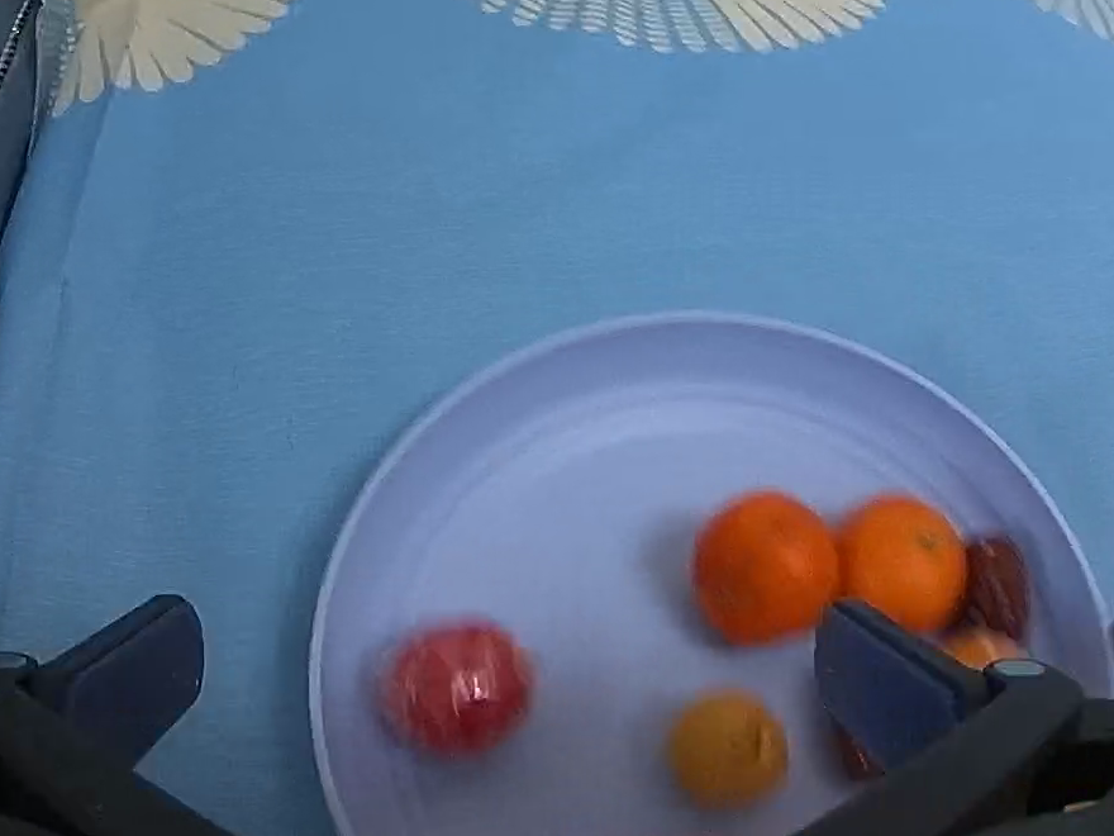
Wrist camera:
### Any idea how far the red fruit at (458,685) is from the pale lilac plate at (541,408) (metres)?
0.083 m

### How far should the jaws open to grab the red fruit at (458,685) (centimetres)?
3.4 cm

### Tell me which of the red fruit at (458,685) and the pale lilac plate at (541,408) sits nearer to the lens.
The red fruit

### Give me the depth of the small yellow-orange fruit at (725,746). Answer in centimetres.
19.3 cm

